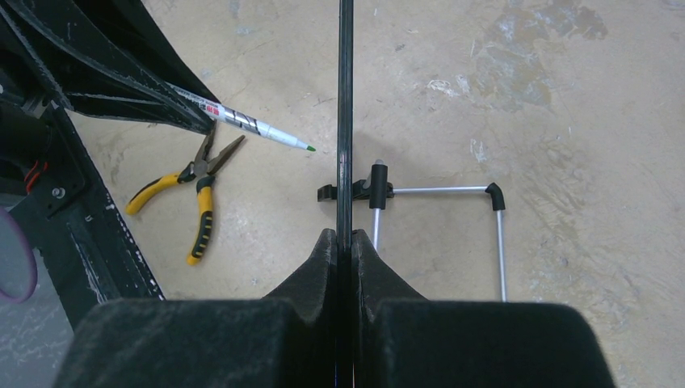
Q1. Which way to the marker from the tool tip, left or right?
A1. left

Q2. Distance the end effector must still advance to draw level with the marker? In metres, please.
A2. 0.115m

